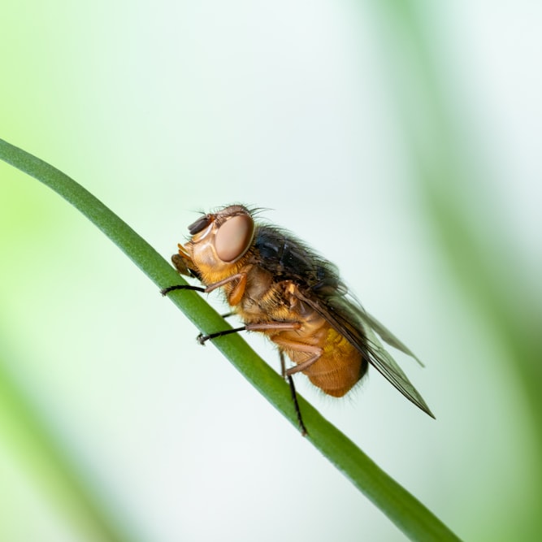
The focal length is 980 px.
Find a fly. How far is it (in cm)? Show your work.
Position in the image: (291, 302)
Edge pixels: (191, 224), (432, 417)
Size in the image = √((432 - 191)² + (417 - 224)²) = 309 px
Physical size ≈ 1.2 cm
Depth = focal length · physical size / size in the image = 980 · 1.2 / 309 = 3.8 cm
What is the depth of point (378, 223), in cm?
4.8
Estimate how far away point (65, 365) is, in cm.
4.7
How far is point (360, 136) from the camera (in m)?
0.048
